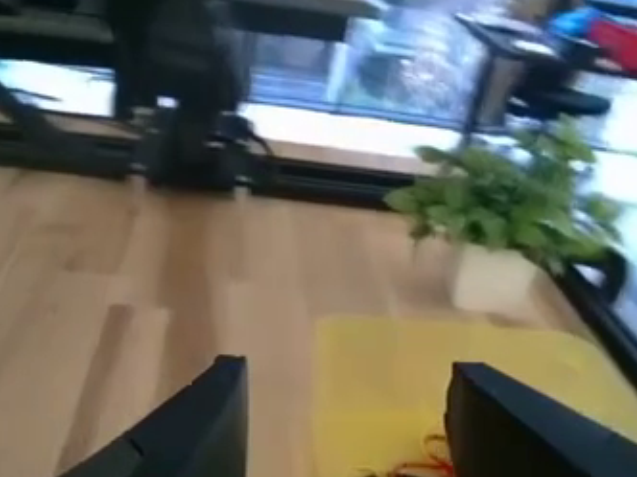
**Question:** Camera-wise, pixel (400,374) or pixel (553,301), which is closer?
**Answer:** pixel (400,374)

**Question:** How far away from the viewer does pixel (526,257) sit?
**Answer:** 49.7 cm

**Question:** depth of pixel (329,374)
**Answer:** 38.6 cm

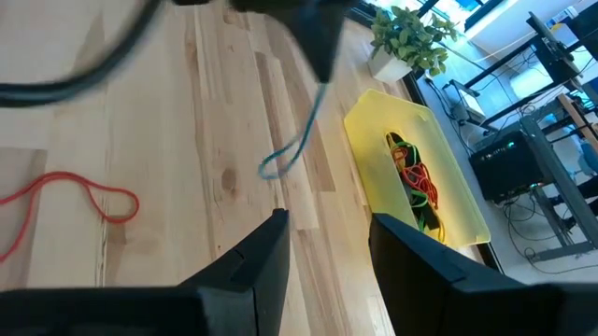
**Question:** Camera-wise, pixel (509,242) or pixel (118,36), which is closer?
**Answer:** pixel (118,36)

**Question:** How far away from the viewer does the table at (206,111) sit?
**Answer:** 35.1 cm

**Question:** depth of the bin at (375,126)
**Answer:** 44.6 cm

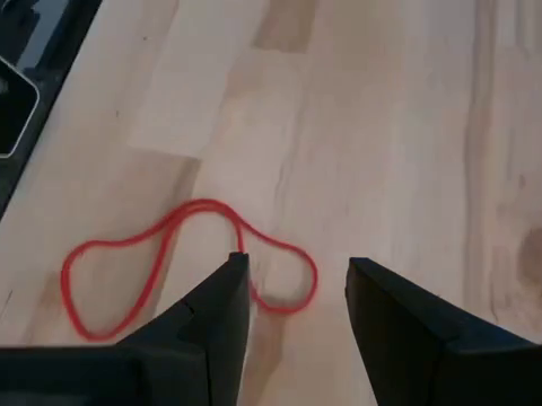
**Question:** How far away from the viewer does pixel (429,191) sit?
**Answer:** 16.3 cm

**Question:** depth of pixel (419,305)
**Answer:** 7.2 cm

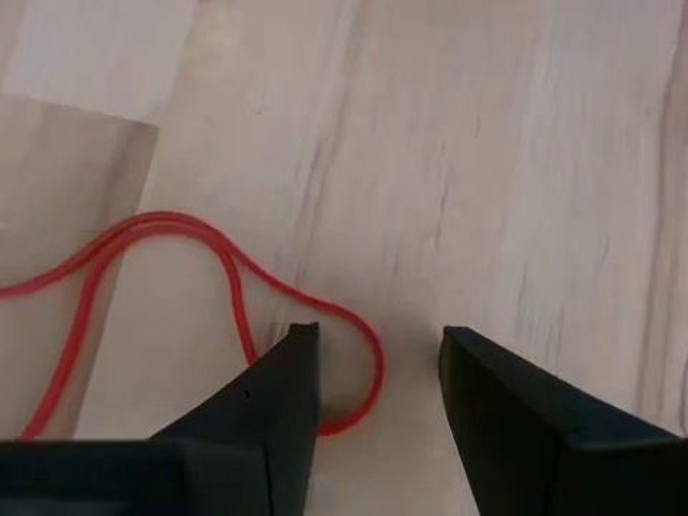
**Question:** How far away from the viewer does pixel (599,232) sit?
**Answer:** 8.4 cm

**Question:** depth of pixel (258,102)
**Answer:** 8.7 cm

